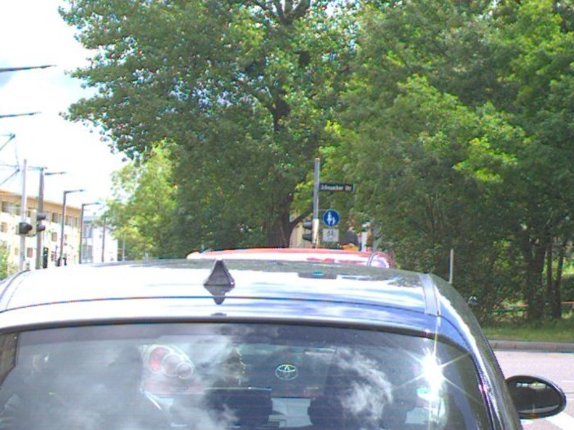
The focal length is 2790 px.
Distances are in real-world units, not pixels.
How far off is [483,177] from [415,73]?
5.23 metres

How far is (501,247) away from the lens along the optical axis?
231ft

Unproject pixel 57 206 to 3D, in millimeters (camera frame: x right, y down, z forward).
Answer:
(-5416, -203, 66191)

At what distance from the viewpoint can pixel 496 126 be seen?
211 ft

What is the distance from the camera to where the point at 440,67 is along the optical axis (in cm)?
7275

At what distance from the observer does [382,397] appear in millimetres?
7062

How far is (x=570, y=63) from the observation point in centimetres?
6528

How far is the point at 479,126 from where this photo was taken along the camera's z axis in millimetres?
64226

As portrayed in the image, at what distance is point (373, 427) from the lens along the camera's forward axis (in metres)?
6.25

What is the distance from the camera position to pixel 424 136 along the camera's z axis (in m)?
68.5

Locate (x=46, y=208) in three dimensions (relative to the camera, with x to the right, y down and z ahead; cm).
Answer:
(-569, -16, 6611)

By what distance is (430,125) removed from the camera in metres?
75.1

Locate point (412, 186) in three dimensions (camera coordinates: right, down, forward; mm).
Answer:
(3271, -746, 73026)
